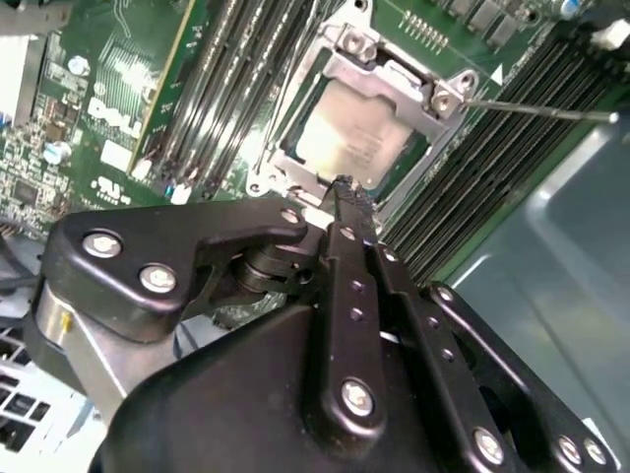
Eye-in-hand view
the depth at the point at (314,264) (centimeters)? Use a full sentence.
The point at (314,264) has a depth from the camera of 11.2 cm.
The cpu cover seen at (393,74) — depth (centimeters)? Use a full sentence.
The depth of the cpu cover seen at (393,74) is 15.6 cm.
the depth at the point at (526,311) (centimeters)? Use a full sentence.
Measured from the camera, the point at (526,311) is 16.6 cm away.
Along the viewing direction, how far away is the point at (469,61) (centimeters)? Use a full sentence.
From the viewpoint of this photo, the point at (469,61) is 16.4 cm away.
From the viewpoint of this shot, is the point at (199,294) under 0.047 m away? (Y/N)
N
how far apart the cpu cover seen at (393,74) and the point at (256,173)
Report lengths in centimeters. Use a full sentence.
distance from the cpu cover seen at (393,74) to the point at (256,173) is roughly 7.7 cm
